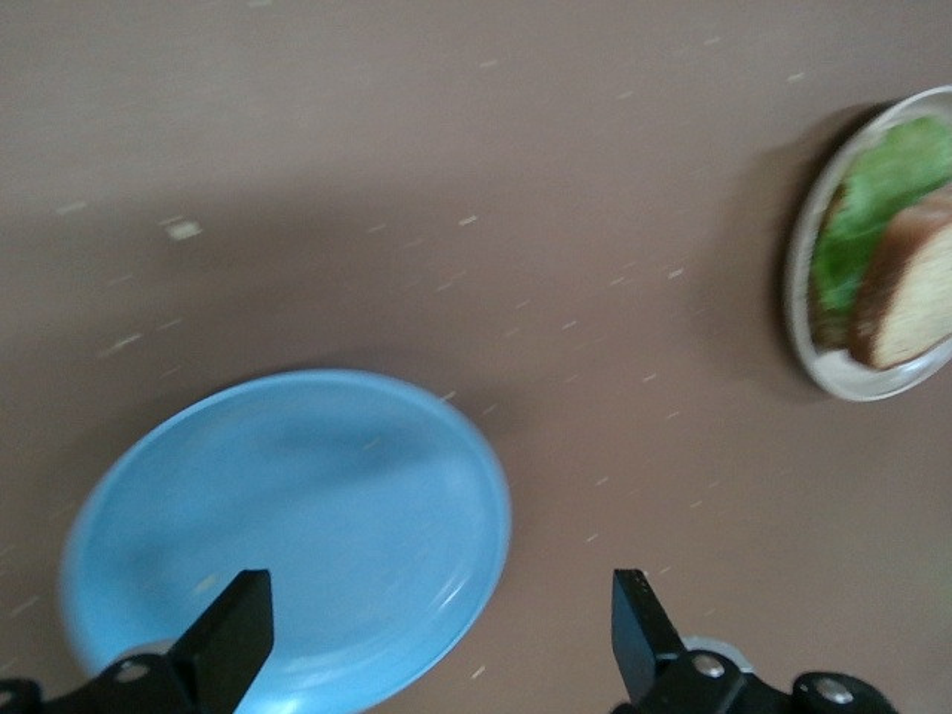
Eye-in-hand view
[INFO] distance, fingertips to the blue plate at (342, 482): 136 millimeters
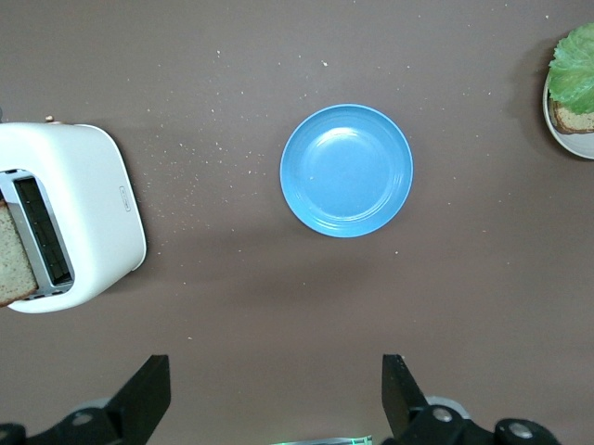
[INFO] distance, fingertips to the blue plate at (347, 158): 423 millimeters
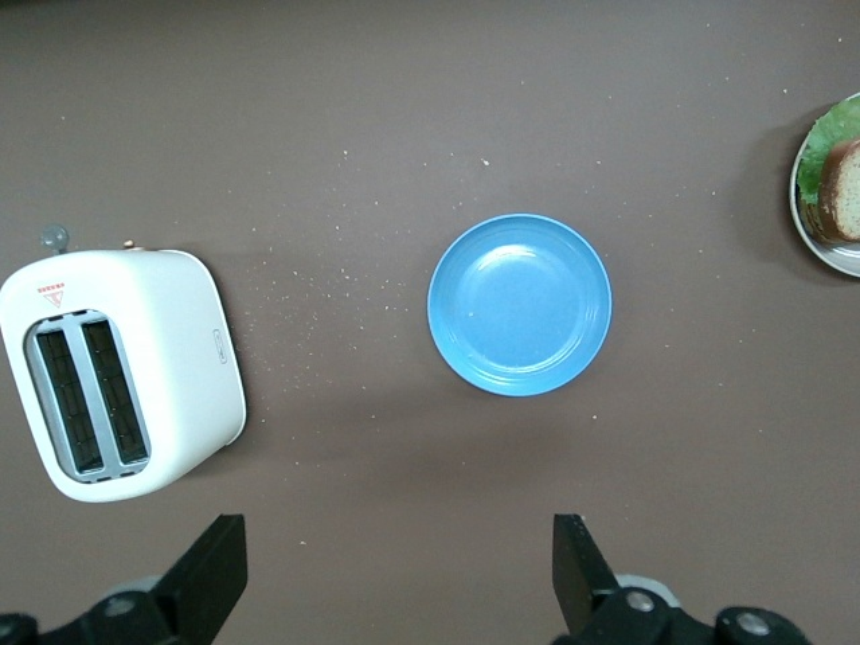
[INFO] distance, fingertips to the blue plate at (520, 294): 436 millimeters
